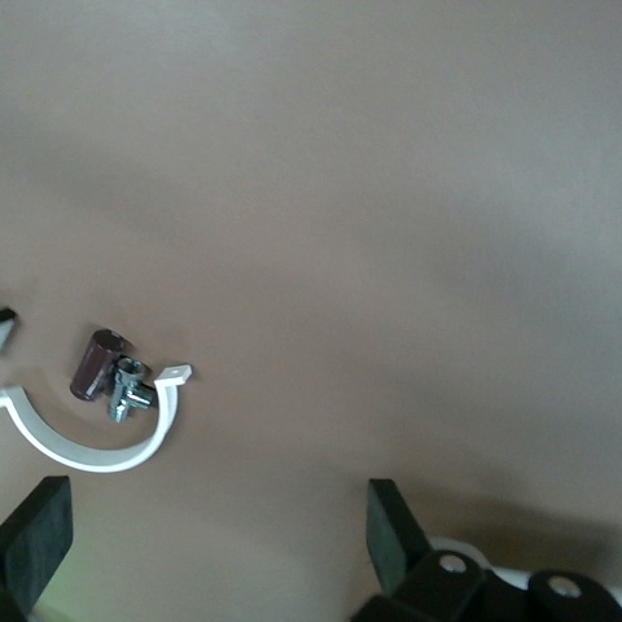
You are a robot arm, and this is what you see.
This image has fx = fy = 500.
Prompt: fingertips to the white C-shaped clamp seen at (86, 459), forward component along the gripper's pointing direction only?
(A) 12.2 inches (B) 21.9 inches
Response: A

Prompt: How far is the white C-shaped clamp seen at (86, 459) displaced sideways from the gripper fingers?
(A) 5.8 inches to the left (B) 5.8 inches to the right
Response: A

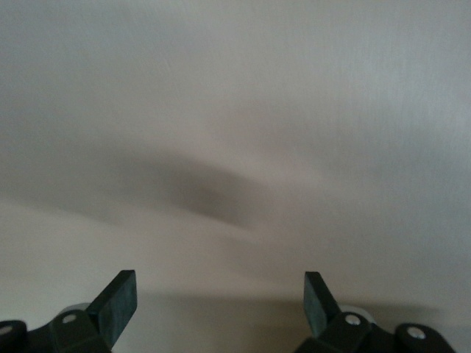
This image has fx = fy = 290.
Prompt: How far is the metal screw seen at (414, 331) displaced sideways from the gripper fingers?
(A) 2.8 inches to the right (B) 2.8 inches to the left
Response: A

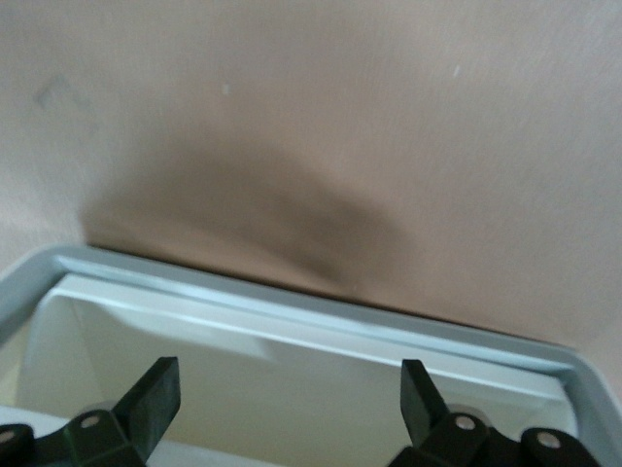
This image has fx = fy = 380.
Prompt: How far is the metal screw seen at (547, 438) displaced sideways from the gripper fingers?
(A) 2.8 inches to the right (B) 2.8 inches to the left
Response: A

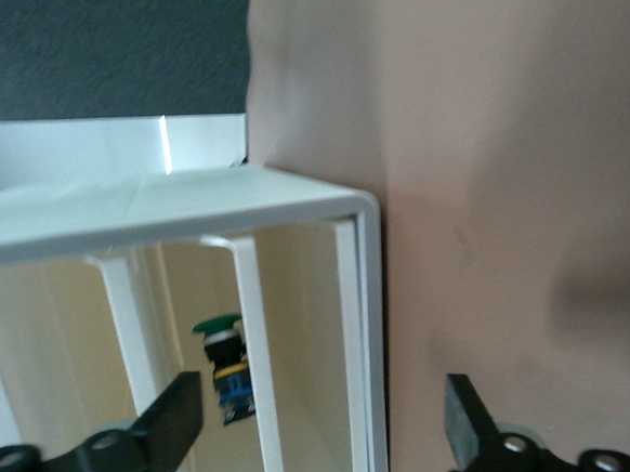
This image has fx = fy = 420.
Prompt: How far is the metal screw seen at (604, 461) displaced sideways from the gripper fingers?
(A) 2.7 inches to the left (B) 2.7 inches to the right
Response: B

